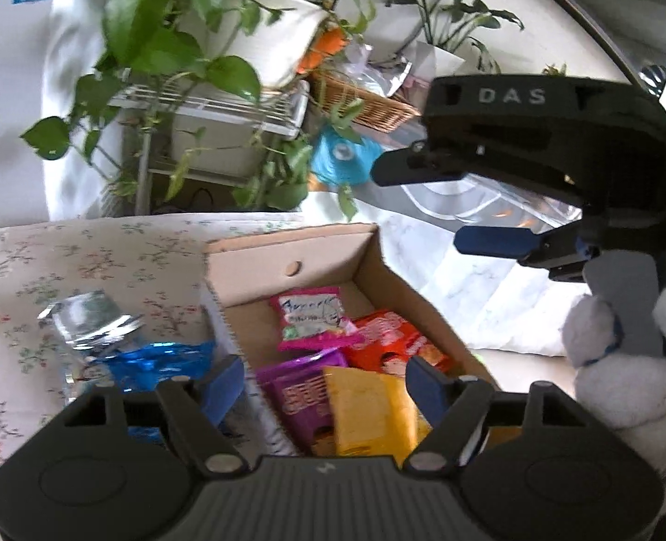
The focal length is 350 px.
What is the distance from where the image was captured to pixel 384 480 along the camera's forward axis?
0.055m

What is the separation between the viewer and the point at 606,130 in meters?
0.064

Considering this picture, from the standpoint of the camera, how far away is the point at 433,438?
6.7 cm

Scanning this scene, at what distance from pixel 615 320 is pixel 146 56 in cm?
35.0

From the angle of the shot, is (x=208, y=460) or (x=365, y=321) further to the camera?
(x=365, y=321)

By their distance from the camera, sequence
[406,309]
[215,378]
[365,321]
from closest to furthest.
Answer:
[215,378] < [365,321] < [406,309]

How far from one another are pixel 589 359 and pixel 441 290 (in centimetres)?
62.6

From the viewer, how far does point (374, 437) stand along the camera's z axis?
187 millimetres

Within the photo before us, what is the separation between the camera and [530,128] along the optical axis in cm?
8.4

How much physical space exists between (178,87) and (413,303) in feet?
1.136

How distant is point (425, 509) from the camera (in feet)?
0.154

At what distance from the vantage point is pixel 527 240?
16.8 centimetres

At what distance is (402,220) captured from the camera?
0.575 metres

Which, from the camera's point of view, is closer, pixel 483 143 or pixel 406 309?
pixel 483 143

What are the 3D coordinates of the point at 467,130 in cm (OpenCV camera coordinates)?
(4.3, -4.5, 9.9)

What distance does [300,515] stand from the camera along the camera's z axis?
4.6 cm

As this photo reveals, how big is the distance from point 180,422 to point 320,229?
269mm

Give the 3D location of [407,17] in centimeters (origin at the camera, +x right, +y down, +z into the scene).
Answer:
(17.1, -57.2, 61.8)

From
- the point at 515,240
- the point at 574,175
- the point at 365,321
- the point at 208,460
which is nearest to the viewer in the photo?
the point at 208,460

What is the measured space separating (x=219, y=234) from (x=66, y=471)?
407 millimetres

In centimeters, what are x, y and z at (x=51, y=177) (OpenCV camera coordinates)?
(-34.1, -11.6, 30.7)

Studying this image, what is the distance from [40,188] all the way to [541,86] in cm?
47.1
